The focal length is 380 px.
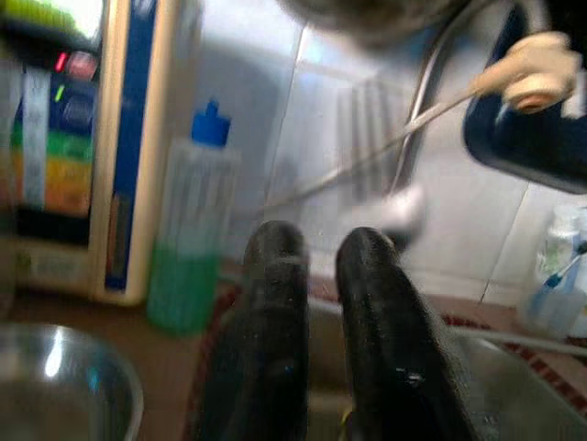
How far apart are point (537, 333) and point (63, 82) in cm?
62.2

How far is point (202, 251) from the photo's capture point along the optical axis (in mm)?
318

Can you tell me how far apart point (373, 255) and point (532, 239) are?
62.1 centimetres

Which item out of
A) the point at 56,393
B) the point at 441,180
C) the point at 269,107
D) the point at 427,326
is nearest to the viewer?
the point at 427,326

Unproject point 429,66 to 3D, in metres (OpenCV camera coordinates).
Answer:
(0.173, -0.201, 0.479)

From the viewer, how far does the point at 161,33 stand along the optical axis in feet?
0.894

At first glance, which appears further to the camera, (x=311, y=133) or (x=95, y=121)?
(x=311, y=133)

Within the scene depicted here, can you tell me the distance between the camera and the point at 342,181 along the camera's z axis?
504 mm

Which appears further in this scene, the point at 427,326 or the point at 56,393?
the point at 56,393

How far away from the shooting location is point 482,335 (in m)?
0.499

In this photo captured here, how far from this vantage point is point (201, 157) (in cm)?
29.5

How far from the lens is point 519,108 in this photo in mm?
322

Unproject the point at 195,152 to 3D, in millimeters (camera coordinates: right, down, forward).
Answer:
(-82, -54, 296)

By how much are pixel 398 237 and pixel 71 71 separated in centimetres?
43.9

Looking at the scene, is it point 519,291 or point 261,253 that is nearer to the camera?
point 261,253

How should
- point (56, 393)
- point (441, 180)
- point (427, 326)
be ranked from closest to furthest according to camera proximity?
point (427, 326), point (56, 393), point (441, 180)

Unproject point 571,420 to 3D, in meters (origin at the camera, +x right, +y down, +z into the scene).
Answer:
(0.303, 0.220, 0.405)

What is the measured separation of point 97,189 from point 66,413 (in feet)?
0.529

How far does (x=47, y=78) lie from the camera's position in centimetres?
26.7

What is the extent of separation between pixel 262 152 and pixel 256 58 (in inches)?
4.57

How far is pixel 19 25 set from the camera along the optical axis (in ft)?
0.841

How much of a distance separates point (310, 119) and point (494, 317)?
0.405 m

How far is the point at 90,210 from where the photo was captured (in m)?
0.301
